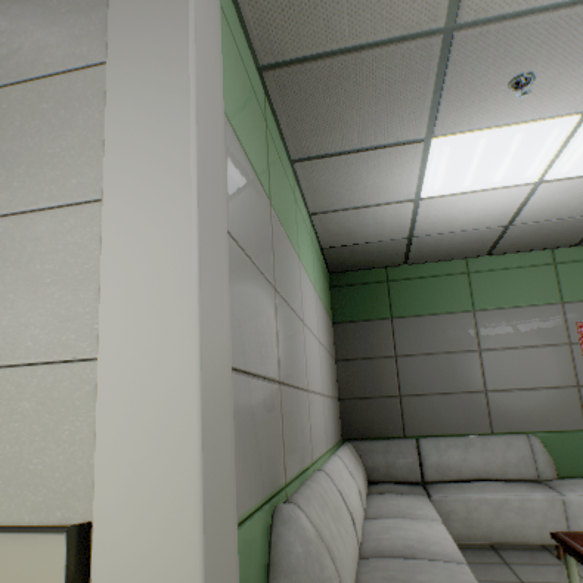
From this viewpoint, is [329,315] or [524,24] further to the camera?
[329,315]

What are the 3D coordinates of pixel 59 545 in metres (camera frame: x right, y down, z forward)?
(-0.59, 0.64, 1.13)

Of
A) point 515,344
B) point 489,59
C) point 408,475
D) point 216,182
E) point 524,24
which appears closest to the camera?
point 216,182

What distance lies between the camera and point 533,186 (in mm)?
4342

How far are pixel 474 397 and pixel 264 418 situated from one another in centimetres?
452

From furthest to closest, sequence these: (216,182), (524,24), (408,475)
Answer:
1. (408,475)
2. (524,24)
3. (216,182)

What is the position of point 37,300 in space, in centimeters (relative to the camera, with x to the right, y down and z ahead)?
(-77, 3, 138)

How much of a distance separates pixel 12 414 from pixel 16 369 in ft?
0.42

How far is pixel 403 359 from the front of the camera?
19.8 feet

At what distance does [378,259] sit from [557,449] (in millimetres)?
2985

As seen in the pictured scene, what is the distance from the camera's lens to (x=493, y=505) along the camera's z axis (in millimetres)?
4662

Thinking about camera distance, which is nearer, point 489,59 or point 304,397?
point 489,59

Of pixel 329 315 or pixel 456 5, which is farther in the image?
pixel 329 315

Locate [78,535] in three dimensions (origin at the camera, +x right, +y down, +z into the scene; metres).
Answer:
(-0.54, 0.62, 1.14)

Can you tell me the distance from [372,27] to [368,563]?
9.23 ft

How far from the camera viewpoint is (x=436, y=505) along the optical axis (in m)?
4.75

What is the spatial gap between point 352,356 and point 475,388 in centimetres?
153

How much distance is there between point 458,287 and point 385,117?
3.53m

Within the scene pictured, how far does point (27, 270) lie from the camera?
1409 millimetres

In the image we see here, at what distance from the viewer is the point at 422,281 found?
6253 mm

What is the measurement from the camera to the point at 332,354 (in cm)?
582

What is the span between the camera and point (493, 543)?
461cm

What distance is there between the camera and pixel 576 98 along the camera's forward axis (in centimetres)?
312
